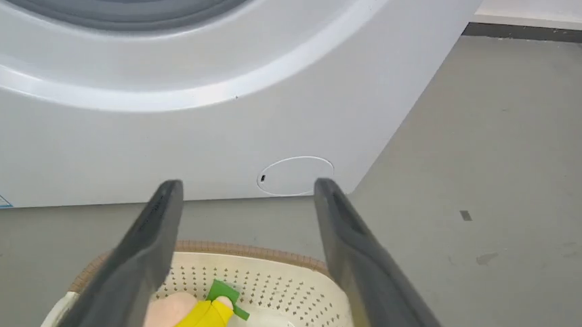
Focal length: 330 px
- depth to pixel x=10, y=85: 28.1 centimetres
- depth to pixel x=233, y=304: 40.7 centimetres
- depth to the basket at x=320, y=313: 39.7 centimetres
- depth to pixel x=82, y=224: 47.8 centimetres
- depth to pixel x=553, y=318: 53.4 centimetres
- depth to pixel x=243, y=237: 51.5 centimetres
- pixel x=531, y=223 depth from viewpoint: 63.8 centimetres
